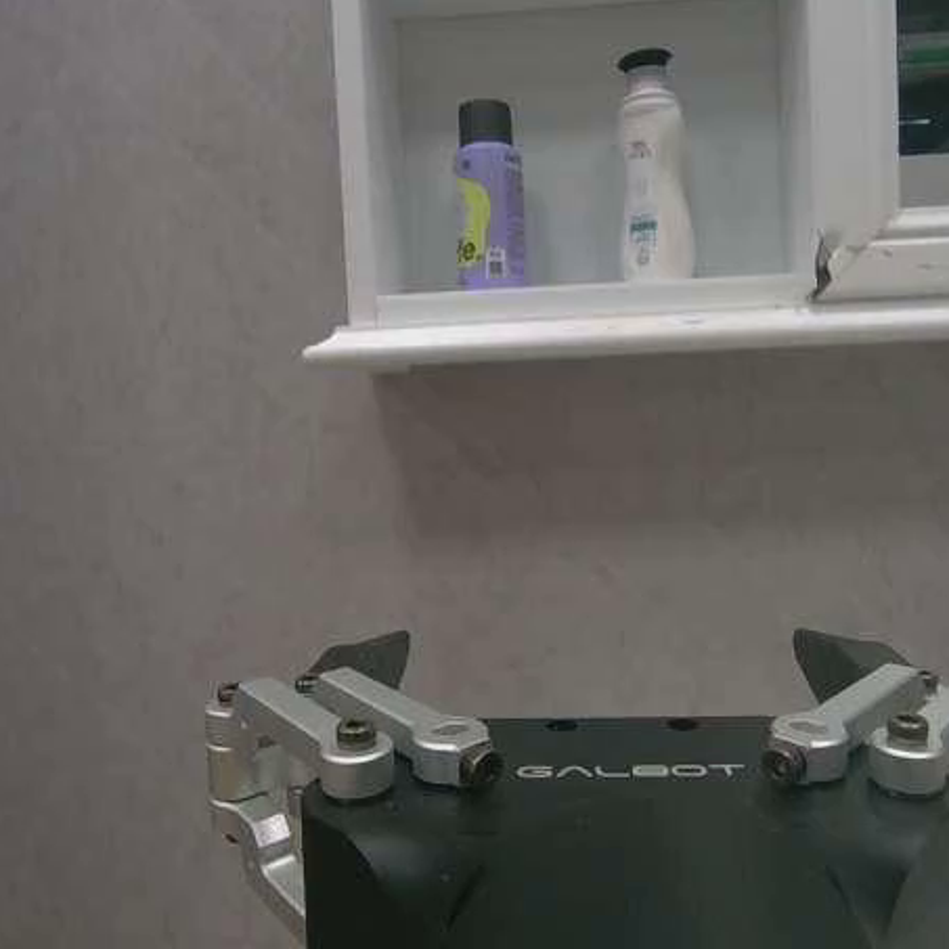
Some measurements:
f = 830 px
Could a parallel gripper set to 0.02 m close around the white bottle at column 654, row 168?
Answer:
No
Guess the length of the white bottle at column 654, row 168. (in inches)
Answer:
5.7 in
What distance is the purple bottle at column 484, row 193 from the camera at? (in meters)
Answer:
0.507 m
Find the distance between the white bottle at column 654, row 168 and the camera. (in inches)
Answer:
20.0 in
